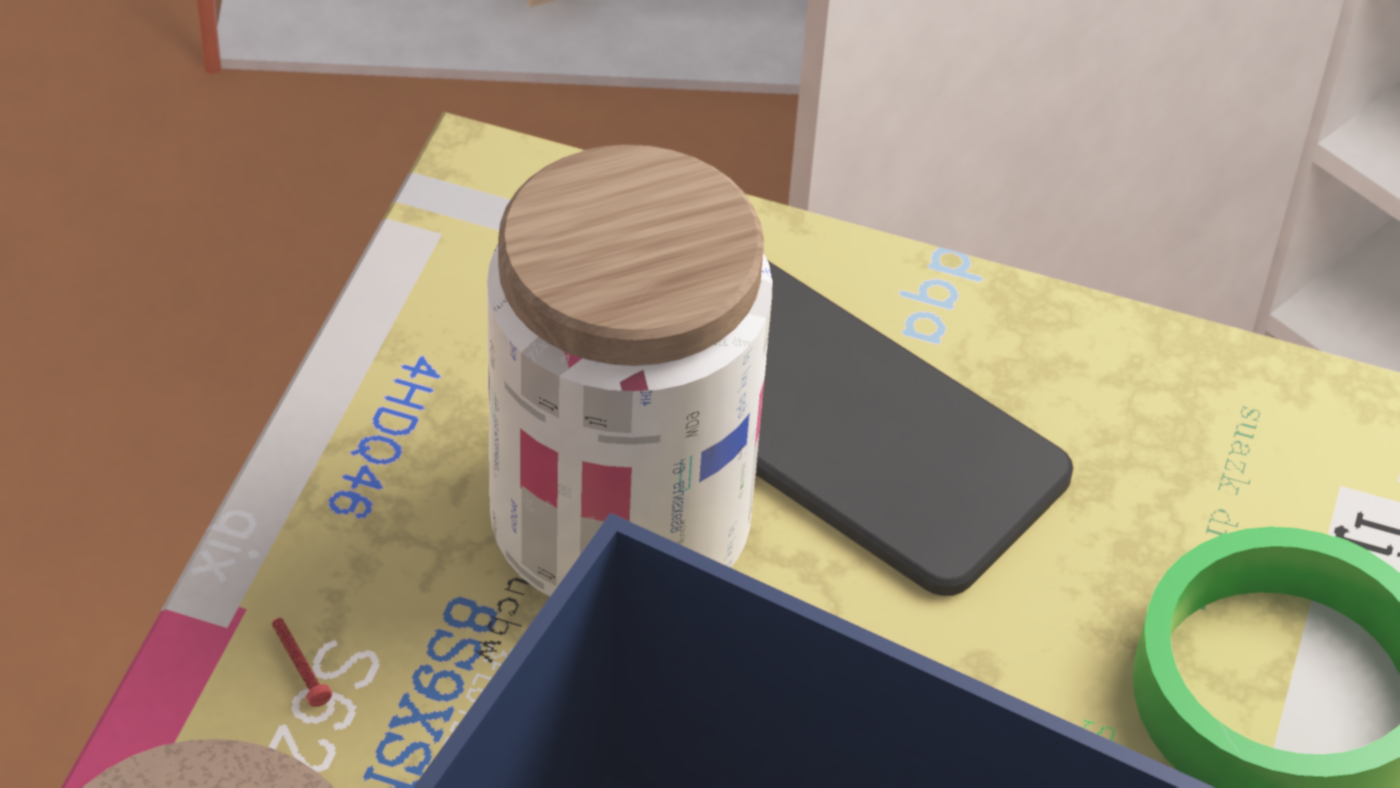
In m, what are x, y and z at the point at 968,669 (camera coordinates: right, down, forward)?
(0.082, 0.084, 0.925)

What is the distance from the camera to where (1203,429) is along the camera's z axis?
0.99 m

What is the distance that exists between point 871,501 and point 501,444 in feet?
0.42

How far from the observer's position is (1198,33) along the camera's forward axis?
1699 mm

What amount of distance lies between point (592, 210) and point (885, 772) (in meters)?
0.18

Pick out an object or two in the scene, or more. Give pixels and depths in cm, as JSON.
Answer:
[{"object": "phone", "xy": [895, 446], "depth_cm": 97.0}]

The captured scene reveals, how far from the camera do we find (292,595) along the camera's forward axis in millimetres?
932

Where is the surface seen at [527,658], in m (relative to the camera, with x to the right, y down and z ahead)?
(-0.044, 0.068, 0.776)

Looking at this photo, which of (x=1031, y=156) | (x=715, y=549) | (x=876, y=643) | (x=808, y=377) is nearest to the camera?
(x=876, y=643)

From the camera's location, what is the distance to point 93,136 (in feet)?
7.57

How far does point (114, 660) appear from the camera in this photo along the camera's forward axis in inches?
78.62

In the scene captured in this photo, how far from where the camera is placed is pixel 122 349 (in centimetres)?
217.1

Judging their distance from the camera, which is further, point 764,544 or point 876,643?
point 764,544

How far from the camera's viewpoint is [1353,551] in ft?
3.05

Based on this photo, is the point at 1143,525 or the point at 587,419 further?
the point at 1143,525

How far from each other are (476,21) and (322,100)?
0.14 m

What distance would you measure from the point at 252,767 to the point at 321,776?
2.0 cm

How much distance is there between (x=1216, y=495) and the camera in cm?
97.3
